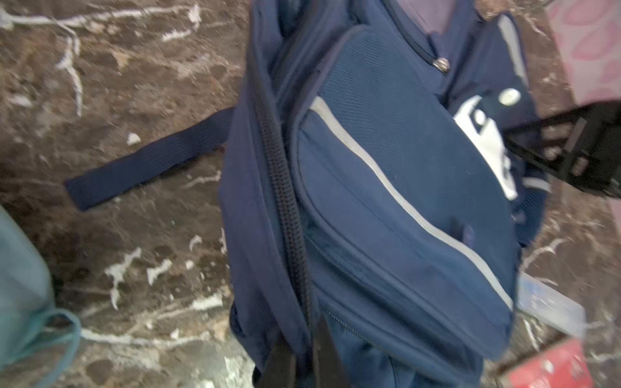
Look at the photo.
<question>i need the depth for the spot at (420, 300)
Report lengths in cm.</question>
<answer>I'd estimate 13.1cm.</answer>
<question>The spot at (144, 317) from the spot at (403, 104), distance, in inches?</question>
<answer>~9.9in</answer>
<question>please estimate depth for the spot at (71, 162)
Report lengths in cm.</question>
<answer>Roughly 17.8cm from the viewpoint.</answer>
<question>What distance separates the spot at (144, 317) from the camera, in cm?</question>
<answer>17.4cm or so.</answer>
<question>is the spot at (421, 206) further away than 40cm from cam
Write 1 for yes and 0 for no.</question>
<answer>0</answer>
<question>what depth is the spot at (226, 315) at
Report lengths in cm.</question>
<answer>Estimated at 19.1cm.</answer>
